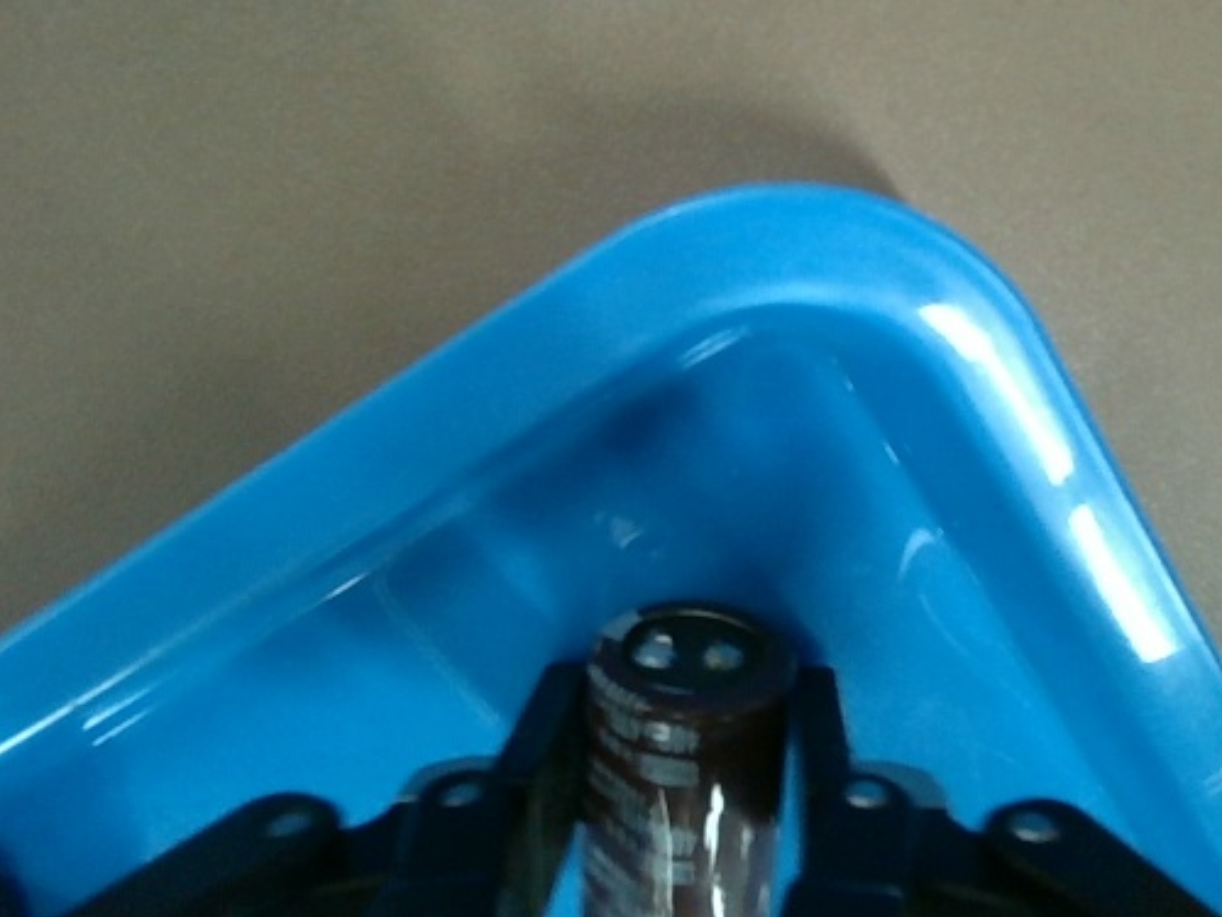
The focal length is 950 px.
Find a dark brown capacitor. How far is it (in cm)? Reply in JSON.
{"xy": [687, 678], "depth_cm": 13.6}
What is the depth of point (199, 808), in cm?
16.1
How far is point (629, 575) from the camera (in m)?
0.151
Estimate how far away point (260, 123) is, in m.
0.131
